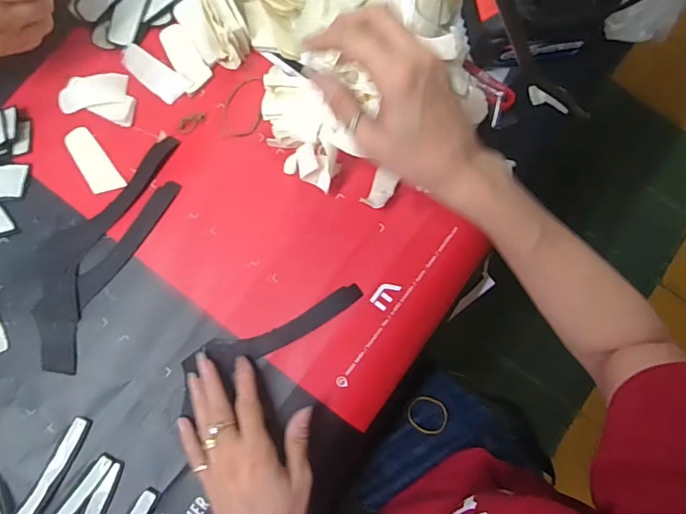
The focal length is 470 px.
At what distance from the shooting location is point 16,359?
0.397m

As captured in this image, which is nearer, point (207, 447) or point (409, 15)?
point (207, 447)

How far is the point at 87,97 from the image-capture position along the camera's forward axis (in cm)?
43.5

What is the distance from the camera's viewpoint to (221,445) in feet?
1.192

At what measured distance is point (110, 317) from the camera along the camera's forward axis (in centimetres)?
40.6

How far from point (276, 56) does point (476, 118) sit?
19.7 centimetres

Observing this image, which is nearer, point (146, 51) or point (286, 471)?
point (286, 471)

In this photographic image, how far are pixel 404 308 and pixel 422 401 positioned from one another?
17.6 centimetres

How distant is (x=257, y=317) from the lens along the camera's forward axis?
0.416 metres

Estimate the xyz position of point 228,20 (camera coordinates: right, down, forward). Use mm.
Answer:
(-103, -213, 428)

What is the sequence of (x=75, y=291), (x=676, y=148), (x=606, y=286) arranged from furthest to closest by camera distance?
(x=676, y=148), (x=75, y=291), (x=606, y=286)

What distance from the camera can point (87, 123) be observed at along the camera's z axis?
0.433 meters

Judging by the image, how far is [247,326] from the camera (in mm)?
413

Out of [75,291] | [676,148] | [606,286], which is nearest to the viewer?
[606,286]

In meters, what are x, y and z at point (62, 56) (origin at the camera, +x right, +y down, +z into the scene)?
(-0.262, -0.188, 0.442)

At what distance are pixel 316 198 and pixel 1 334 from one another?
0.298 meters

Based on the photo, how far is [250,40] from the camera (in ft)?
1.461

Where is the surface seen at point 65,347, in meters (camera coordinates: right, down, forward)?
(-0.240, 0.078, 0.399)

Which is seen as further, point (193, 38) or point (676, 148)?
point (676, 148)

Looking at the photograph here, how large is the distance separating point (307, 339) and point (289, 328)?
0.019m

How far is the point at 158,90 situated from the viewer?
441 mm

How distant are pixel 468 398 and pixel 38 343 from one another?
45.9cm

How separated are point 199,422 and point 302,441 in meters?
0.086
